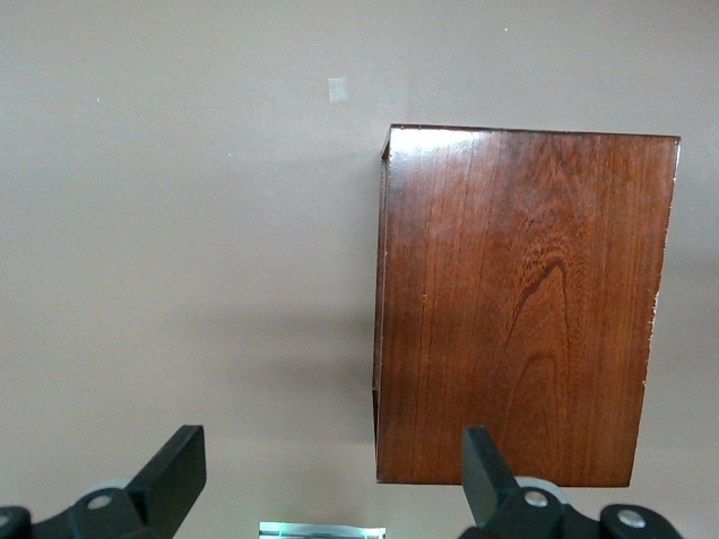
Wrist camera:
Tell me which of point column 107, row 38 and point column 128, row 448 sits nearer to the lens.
point column 107, row 38
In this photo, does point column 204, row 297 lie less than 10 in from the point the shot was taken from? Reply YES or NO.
NO
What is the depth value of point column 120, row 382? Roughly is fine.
25 in
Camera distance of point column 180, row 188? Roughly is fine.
23 in
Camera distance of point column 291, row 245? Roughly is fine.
24 in
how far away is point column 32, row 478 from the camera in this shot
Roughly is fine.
26 in
